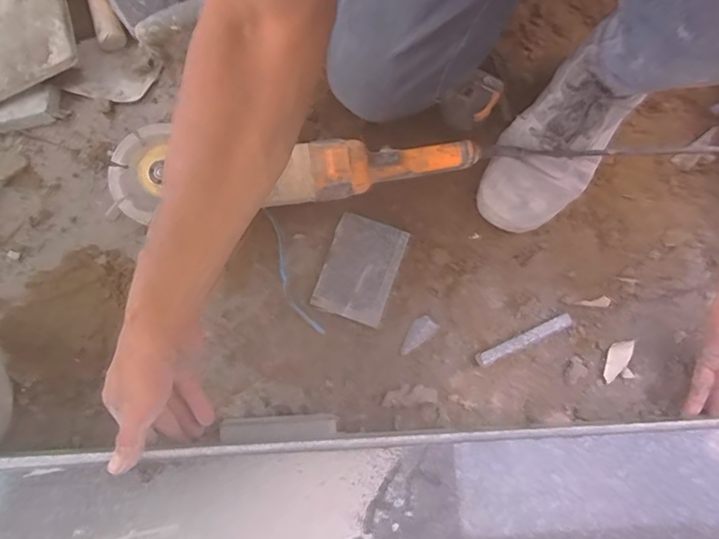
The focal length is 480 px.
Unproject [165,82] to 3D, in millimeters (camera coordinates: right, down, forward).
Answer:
(-246, -238, 613)

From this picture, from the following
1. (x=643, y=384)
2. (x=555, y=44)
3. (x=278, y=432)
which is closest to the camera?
(x=278, y=432)

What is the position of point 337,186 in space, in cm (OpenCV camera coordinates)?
(-2.5, -9.5, 54.8)

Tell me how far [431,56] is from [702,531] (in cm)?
50.6

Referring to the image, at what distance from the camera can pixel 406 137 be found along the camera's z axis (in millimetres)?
620

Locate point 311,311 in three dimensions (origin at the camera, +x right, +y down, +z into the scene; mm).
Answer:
(-59, 51, 591)

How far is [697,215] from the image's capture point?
61.5cm

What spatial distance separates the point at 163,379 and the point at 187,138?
0.197 meters

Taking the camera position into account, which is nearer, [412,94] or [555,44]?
[412,94]

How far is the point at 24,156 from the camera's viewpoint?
0.602 m

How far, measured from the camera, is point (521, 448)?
1.463 ft

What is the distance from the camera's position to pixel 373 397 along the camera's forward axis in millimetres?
576

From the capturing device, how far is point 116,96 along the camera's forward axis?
612 mm

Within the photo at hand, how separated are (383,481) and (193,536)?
0.171 m

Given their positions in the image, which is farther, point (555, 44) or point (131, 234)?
point (555, 44)

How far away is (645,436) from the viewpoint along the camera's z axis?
1.459 feet

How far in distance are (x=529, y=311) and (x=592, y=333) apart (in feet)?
0.254

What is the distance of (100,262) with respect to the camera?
571 mm

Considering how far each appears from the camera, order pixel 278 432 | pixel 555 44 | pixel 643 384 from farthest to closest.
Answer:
pixel 555 44, pixel 643 384, pixel 278 432

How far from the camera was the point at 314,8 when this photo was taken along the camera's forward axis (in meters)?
0.306

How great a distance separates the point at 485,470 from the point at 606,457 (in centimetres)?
11.1

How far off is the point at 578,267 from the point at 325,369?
1.105 ft
